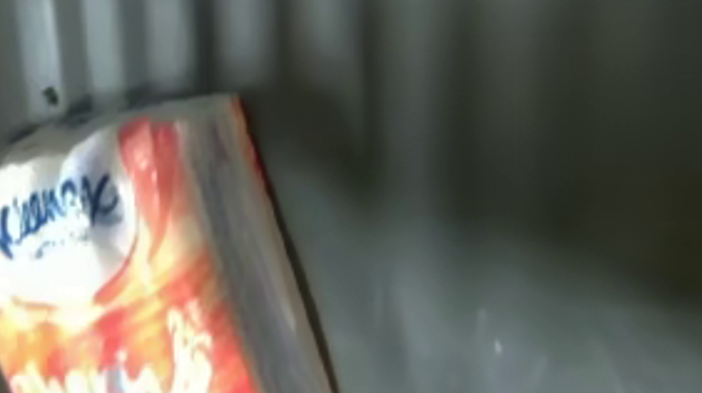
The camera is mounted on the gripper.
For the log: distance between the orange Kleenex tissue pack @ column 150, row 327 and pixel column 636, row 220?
About 8.0 cm

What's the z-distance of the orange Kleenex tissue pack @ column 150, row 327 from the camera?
About 12.6 cm

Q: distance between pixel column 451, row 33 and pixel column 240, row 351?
About 6.2 cm

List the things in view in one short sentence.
A Kleenex tissue pack lies on a grey surface beside a ridged grey wall.

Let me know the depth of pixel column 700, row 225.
About 13.5 cm

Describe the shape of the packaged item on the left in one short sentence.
It is a rectangular block with a fairly flat top face and visible side.

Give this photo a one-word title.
Tissues

